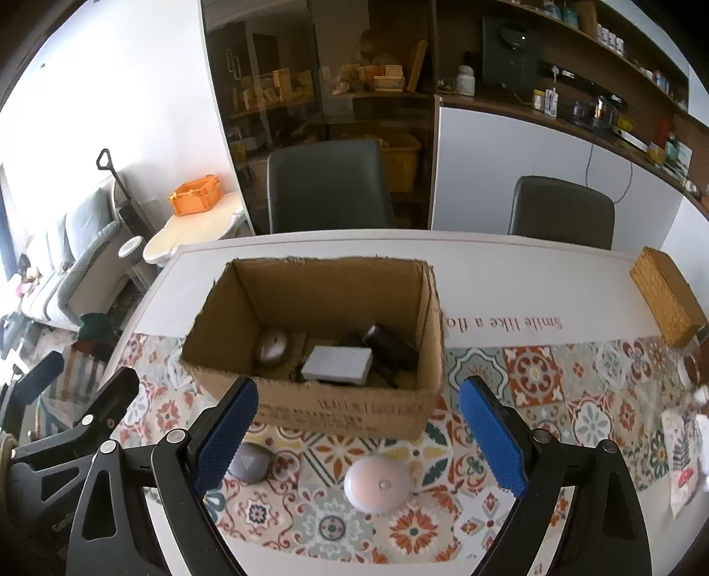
Pick the farther one: the spot at pixel (504, 278) or the spot at pixel (203, 350). Use a full sentence.
Out of the spot at pixel (504, 278) and the spot at pixel (203, 350), the one further from the camera is the spot at pixel (504, 278).
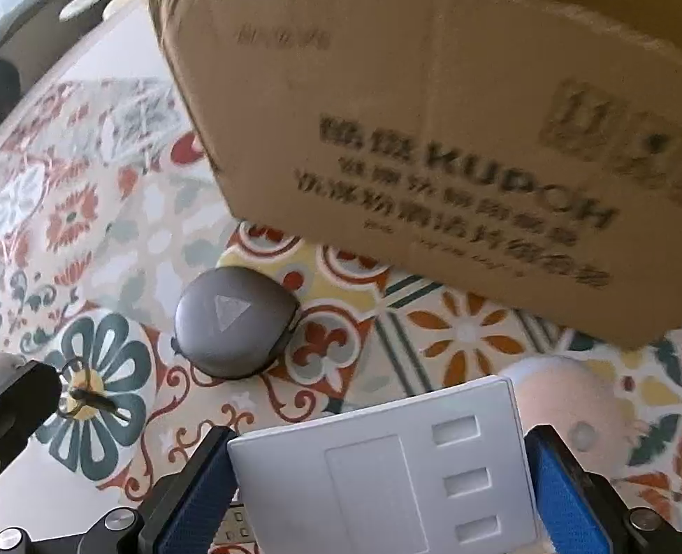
Pick the farther one: the spot at pixel (358, 529) or the spot at pixel (213, 328). Use a full sentence.
Out of the spot at pixel (358, 529) and the spot at pixel (213, 328), the one further from the camera is the spot at pixel (213, 328).
